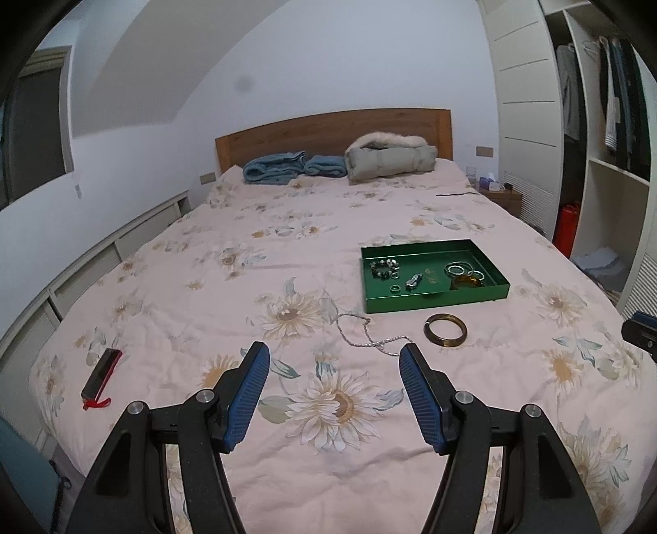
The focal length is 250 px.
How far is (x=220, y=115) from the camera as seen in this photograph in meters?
1.604

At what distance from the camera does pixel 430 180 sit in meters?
1.272

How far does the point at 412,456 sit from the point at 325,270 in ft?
1.479

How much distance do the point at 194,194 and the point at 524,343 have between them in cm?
250.6

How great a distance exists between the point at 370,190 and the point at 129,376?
4.048 feet

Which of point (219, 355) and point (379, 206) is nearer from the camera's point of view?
point (219, 355)

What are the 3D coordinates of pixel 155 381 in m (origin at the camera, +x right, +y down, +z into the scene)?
(-0.326, 0.186, 0.348)

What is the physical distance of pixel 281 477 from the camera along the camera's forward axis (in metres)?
0.222

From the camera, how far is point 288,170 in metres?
1.491

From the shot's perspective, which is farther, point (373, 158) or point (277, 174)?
point (277, 174)

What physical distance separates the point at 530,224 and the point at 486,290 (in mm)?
1475

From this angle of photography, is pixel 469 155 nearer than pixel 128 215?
No

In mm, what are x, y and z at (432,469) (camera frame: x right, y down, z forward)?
(112, 217, 213)

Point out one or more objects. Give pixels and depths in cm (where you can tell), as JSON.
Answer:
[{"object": "dark red-tasselled case", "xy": [100, 380]}, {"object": "silver chain", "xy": [365, 334]}, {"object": "amber bangle", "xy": [446, 328]}, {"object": "green tray", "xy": [431, 303], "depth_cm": 44.2}]

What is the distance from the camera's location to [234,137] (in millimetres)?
1688

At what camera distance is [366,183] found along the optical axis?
1.325 meters

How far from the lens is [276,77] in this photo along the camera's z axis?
1.437 metres

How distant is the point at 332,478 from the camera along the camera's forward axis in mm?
222
